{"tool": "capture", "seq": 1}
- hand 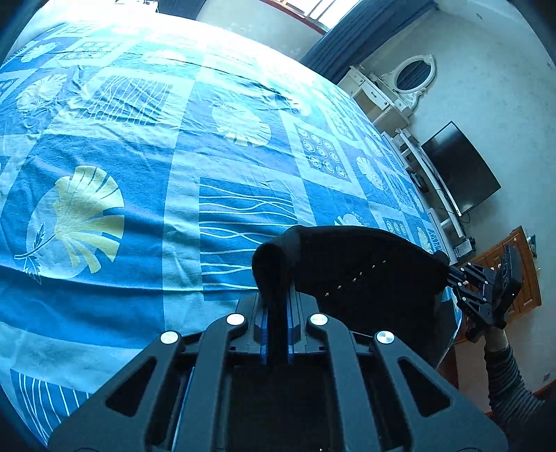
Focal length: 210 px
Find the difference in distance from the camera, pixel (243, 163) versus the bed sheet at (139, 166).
105 mm
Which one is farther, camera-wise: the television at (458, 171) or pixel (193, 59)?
the television at (458, 171)
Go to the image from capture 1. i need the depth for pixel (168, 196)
227 mm
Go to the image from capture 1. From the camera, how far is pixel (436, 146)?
1611 mm
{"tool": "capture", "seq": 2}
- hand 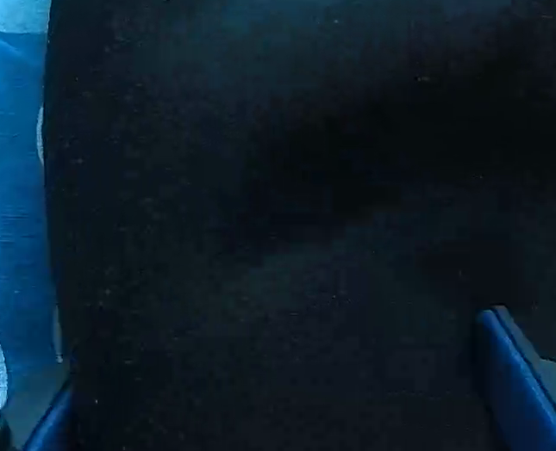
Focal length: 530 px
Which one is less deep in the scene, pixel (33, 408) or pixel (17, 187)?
pixel (33, 408)
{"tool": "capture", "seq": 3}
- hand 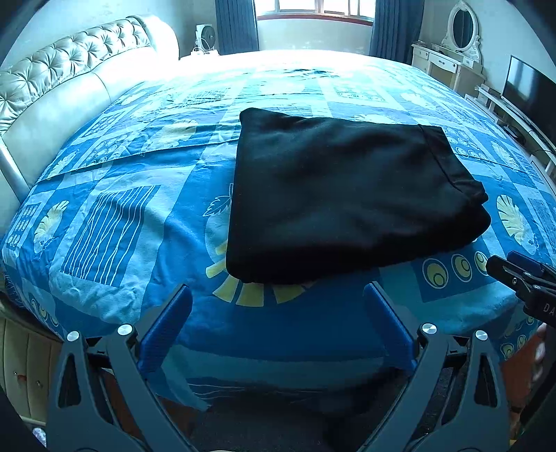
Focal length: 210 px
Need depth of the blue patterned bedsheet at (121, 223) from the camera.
231 mm
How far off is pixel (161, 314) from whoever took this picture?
78 mm
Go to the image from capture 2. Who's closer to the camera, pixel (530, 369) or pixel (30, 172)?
pixel (530, 369)
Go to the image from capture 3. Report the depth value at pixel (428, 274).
171 mm
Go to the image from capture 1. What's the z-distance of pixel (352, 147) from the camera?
670 mm
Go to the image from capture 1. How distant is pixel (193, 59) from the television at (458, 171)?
2139 mm
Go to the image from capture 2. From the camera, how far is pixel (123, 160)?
91 mm
